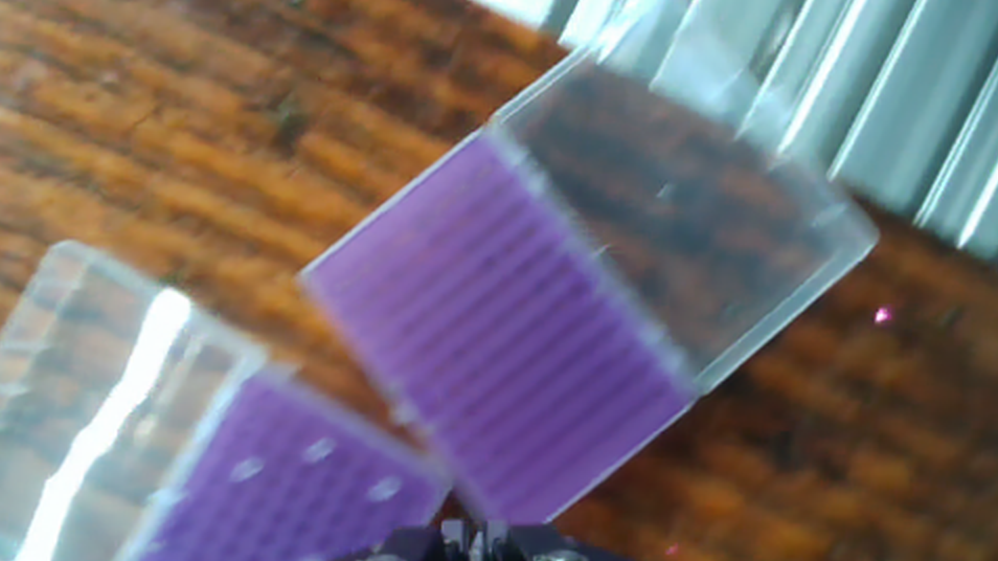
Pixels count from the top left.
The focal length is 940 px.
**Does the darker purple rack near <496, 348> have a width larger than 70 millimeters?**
Yes

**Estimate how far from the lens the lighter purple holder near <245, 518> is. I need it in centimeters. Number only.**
32.8

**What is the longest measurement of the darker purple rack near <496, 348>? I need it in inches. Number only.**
6.8

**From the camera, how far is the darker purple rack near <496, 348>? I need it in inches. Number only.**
12.9

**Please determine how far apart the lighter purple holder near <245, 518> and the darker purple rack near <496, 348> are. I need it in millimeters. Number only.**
105

